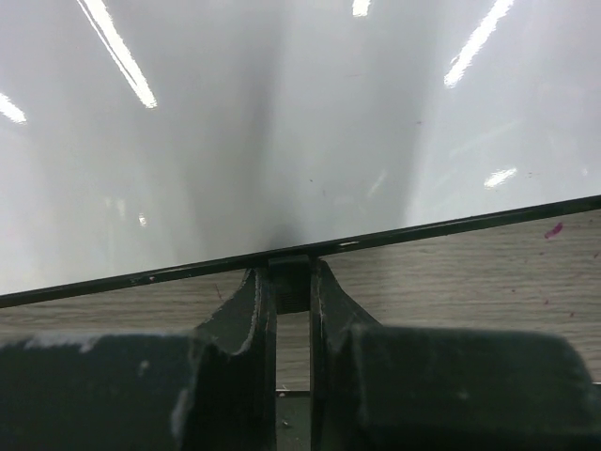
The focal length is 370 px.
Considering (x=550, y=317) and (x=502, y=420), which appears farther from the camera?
(x=550, y=317)

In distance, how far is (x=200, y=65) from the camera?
0.144 m

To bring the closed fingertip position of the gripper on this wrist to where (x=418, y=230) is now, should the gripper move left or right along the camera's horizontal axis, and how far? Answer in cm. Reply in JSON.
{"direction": "right", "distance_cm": 5.2}

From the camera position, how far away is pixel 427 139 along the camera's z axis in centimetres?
14.9

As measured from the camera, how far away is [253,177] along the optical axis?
5.95 inches

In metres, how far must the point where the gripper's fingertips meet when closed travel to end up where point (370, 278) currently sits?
0.033

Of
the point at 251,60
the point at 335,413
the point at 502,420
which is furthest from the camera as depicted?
the point at 251,60

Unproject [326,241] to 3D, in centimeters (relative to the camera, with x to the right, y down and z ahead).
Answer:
(1.0, 0.6, 15.5)

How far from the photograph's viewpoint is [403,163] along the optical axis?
0.150 m

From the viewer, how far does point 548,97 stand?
0.148 metres

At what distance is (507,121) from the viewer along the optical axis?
0.149 meters

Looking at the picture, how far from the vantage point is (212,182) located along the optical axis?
0.496ft

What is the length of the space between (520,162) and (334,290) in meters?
0.100

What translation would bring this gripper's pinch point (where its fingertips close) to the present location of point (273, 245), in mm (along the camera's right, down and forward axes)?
(-8, -11, 6)

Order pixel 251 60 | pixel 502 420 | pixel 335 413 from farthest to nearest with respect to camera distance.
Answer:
pixel 251 60
pixel 335 413
pixel 502 420

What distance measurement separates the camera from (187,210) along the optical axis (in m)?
0.153

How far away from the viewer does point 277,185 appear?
0.152 metres

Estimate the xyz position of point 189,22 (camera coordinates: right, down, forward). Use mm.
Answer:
(-44, -80, 142)

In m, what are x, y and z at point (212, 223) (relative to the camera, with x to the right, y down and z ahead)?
(-0.037, -0.002, 0.154)

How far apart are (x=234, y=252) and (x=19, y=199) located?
9.2 cm

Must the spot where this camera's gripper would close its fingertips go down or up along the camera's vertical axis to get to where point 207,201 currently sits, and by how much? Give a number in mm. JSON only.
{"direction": "up", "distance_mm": 29}

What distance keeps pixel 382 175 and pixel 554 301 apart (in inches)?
3.61

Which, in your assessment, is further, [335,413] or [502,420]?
[335,413]

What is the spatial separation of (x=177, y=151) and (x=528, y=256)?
151 mm

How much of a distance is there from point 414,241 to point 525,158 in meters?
0.057

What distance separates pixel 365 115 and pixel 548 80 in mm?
75

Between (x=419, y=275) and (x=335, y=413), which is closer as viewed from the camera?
(x=335, y=413)
